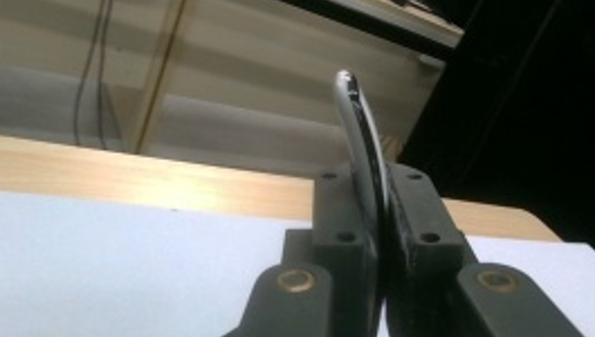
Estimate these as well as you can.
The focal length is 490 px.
The segment joining the spoon at <362, 144> and point <290, 12> has a length of 1.48 m.
A string stretched from point <459, 23> to point <171, 246> would measure 1.80 m.
The image puts the spoon at <362, 144> at a depth of 0.09 m.
Looking through the camera, point <277, 79> is about 1.62 m away.
Point <515, 259> has a depth from the camera of 0.54 m.
